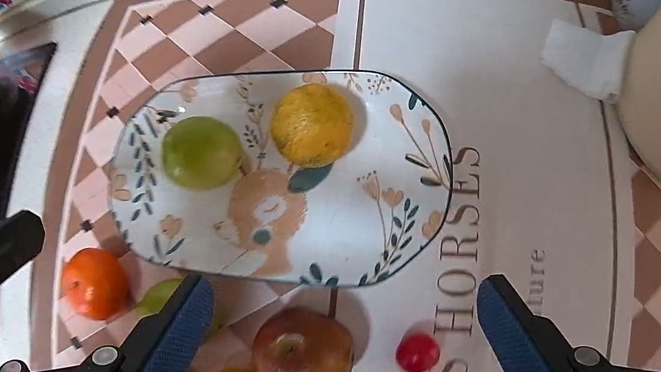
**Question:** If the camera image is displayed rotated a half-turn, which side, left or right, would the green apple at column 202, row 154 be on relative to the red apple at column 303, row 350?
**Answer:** right

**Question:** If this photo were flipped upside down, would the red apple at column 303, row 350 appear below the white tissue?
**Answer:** no

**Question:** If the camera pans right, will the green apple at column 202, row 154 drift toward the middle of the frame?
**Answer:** no

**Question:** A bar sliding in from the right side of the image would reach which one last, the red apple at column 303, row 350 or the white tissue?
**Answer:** the red apple

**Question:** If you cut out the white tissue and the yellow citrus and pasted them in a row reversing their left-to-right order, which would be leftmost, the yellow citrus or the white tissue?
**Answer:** the white tissue

